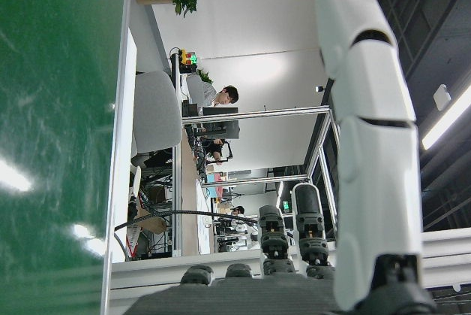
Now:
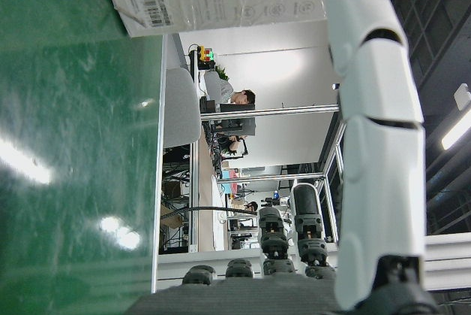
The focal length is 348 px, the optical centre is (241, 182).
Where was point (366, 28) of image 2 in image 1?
moved
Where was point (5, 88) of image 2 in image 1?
out of view
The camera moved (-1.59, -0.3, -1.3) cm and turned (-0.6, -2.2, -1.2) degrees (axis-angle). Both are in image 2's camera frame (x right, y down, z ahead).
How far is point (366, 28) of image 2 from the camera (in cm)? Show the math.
Match in image 1: it moved, so can't triangulate
Estimated depth ≈ 8.3 cm
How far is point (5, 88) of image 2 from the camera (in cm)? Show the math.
Match in image 1: out of view, so can't triangulate
Estimated depth ≈ 14.4 cm
